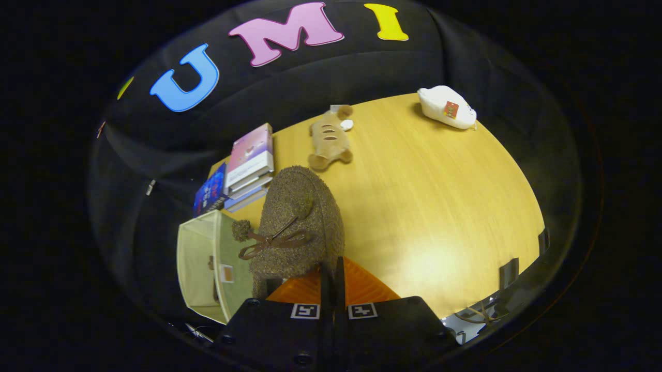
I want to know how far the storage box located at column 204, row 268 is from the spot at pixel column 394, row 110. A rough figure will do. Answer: 82 cm.
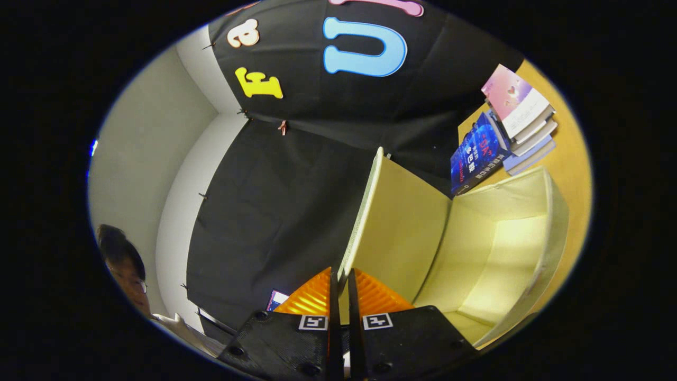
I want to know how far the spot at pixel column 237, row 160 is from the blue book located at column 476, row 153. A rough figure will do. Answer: 146 cm.
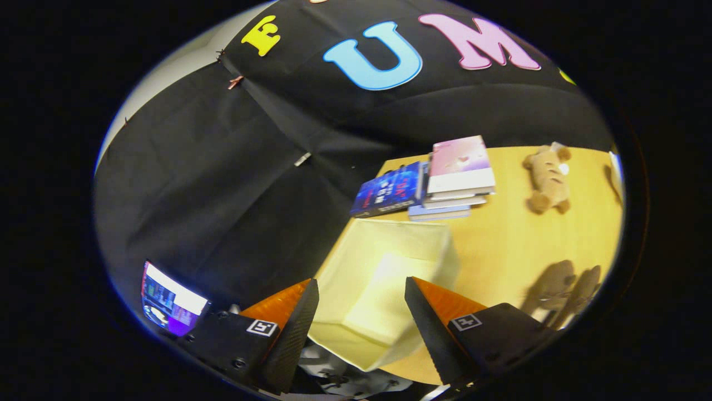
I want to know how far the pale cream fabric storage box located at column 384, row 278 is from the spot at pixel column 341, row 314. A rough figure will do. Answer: 14 cm.
